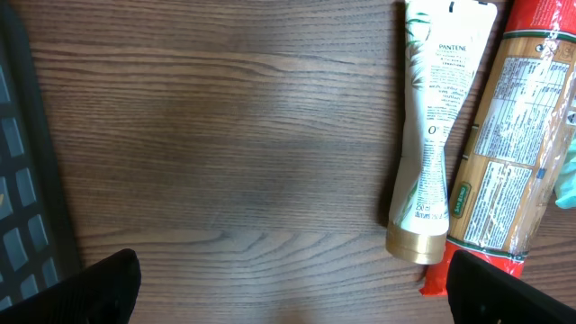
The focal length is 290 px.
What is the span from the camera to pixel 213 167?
0.869 feet

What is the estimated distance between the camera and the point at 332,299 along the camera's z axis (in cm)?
30.2

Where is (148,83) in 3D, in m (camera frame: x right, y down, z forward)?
(-0.119, -0.067, 0.245)

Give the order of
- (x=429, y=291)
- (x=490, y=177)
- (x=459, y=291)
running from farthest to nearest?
(x=429, y=291) → (x=490, y=177) → (x=459, y=291)

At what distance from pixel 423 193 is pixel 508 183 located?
82 mm

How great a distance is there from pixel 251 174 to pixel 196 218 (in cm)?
6.8

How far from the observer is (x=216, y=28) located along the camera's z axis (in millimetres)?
238

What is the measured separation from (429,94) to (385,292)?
0.206m

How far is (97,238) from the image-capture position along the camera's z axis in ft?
0.906

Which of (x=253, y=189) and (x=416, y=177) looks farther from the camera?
(x=253, y=189)

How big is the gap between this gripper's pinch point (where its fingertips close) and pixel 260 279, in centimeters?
21.7

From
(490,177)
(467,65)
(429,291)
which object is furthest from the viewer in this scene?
(429,291)

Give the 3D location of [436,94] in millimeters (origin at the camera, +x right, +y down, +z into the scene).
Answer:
(109, -51, 216)

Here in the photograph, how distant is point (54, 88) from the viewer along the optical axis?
243mm

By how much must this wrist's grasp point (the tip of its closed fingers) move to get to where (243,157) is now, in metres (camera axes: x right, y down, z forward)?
(-0.040, -0.038, 0.169)

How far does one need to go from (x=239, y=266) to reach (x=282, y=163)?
113 millimetres

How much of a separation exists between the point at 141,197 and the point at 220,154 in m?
0.084

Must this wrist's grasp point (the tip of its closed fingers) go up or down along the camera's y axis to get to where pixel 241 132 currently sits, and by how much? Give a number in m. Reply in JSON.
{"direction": "up", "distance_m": 0.060}

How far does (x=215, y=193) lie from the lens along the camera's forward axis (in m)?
0.270

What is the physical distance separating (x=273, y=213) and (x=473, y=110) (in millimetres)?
206

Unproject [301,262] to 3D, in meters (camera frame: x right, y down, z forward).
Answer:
(0.012, 0.099, 0.291)

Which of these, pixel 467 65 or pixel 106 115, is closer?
pixel 467 65

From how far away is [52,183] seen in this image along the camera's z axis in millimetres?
254

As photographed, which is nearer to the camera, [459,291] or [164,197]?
[459,291]

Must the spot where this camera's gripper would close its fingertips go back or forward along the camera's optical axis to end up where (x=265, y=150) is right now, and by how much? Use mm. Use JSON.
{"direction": "forward", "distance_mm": 168}

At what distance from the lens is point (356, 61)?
24.8cm

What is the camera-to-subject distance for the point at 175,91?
0.248m
